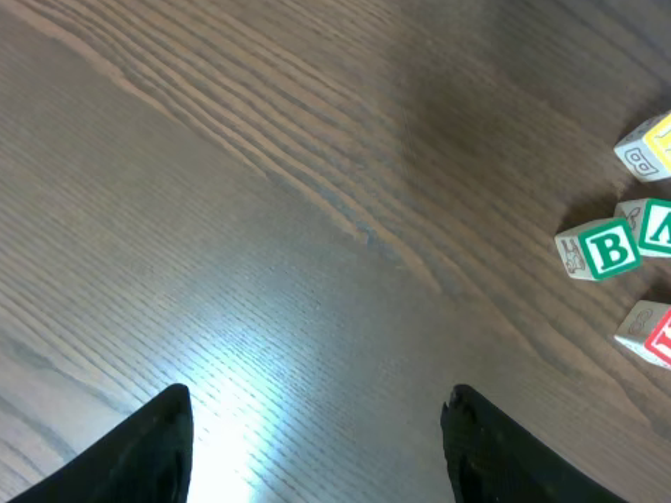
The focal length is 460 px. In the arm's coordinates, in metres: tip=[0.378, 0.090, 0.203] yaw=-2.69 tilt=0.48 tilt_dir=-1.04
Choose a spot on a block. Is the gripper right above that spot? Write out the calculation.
Block: at (663, 334)
Spot straight below the gripper: (324, 308)
Error right in the picture ~ 0.199 m
Error up in the picture ~ -0.009 m
Picture right, in the arm's axes = (cos(yaw), sin(yaw)) = (cos(-2.69), sin(-2.69)) = (-0.900, -0.436)
Picture up, in the arm's axes = (-sin(yaw), cos(yaw)) = (0.436, -0.900)
Move = error right * picture right + error up * picture up = 0.199 * (-0.900, -0.436) + (-0.009) * (0.436, -0.900) = (-0.183, -0.079) m
New position = tip + move = (0.378, 0.090) + (-0.183, -0.079) = (0.195, 0.011) m
Length of the move = sqrt((-0.183)**2 + (-0.079)**2) = 0.199 m
Lined up (within 0.02 m)? 0.199 >= 0.02, so no
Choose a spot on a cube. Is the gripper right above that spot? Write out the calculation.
Cube: at (663, 221)
Spot straight below the gripper: (324, 308)
Error right in the picture ~ 0.198 m
Error up in the picture ~ 0.056 m
Picture right, in the arm's axes = (cos(yaw), sin(yaw)) = (cos(-2.69), sin(-2.69)) = (-0.900, -0.436)
Picture up, in the arm's axes = (-sin(yaw), cos(yaw)) = (0.436, -0.900)
Move = error right * picture right + error up * picture up = 0.198 * (-0.900, -0.436) + 0.056 * (0.436, -0.900) = (-0.154, -0.137) m
New position = tip + move = (0.378, 0.090) + (-0.154, -0.137) = (0.224, -0.047) m
Length of the move = sqrt((-0.154)**2 + (-0.137)**2) = 0.206 m
Lined up (within 0.02 m)? 0.206 >= 0.02, so no
